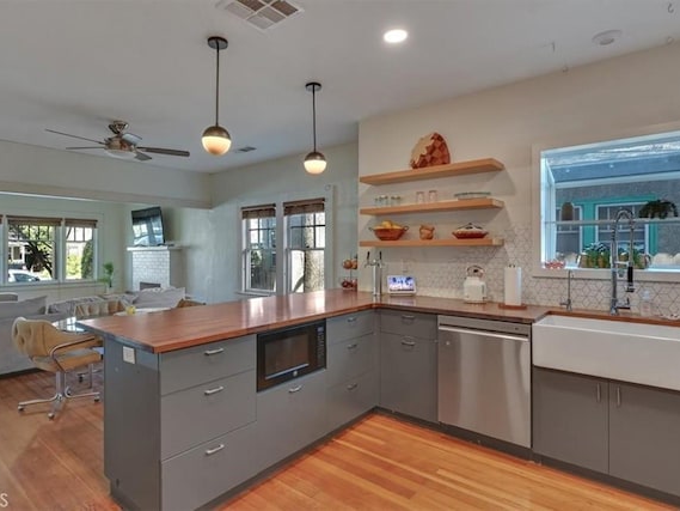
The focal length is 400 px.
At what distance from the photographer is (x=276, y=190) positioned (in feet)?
19.4

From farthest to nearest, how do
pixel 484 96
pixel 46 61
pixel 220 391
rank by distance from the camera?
pixel 484 96 > pixel 46 61 > pixel 220 391

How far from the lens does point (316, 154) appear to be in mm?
3192

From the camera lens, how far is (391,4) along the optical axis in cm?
222

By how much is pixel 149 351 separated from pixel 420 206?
8.29 ft

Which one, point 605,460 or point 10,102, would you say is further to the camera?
point 10,102

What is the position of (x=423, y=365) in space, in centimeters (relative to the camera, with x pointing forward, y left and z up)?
(311, -65, -85)

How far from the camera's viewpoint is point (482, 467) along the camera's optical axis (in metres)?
2.61

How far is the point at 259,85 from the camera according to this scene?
3260 mm

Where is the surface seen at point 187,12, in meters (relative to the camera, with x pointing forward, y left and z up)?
(2.23, 0.87, 1.38)

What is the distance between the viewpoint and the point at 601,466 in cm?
245

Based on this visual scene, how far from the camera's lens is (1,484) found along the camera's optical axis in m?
2.29

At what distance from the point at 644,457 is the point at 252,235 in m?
5.37

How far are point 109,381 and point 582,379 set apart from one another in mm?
2796

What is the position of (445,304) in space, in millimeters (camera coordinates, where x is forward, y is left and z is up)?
(3219, -838, -392)

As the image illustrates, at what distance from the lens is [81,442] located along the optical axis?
2834 millimetres

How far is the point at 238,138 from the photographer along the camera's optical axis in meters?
4.78

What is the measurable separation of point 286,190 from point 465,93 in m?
2.99

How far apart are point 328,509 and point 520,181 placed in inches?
108

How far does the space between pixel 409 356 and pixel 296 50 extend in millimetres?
2400

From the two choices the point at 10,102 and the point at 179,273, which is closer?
the point at 10,102

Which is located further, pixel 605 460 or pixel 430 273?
pixel 430 273

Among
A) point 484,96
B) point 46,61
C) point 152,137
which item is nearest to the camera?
point 46,61
